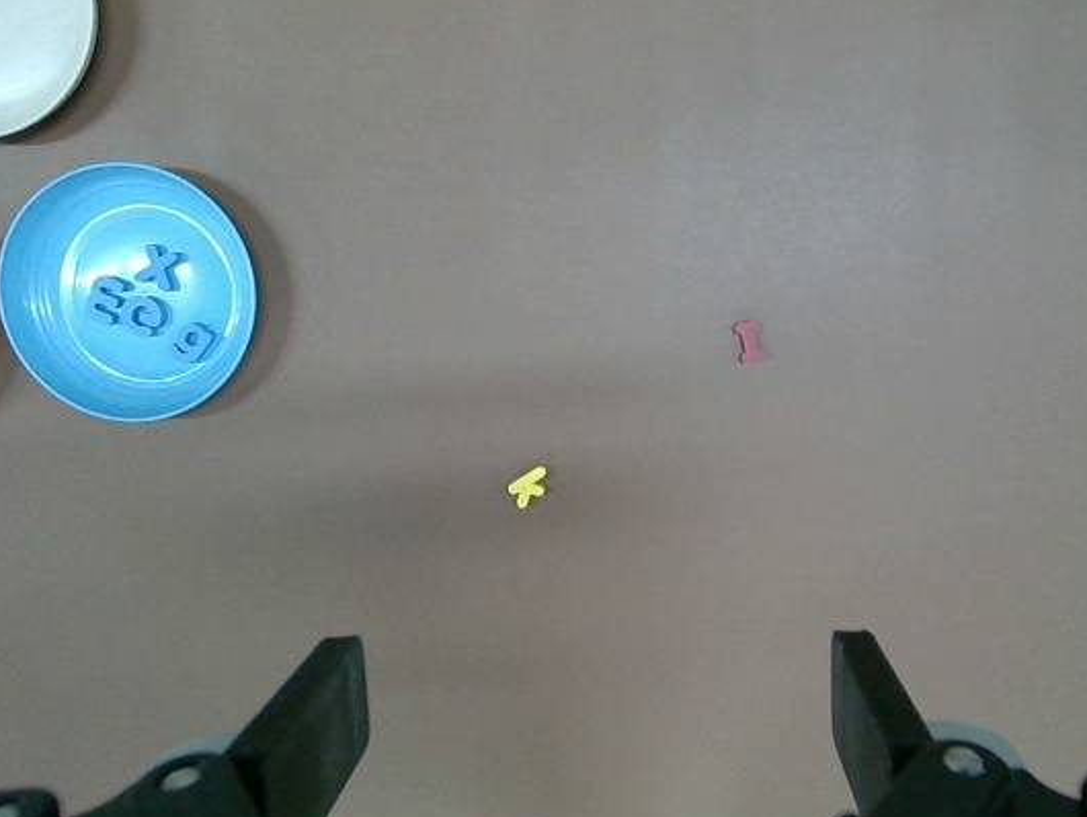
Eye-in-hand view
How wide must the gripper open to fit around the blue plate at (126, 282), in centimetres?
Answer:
It's about 19.7cm across.
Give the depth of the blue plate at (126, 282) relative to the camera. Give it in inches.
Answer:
Its depth is about 24.3in.
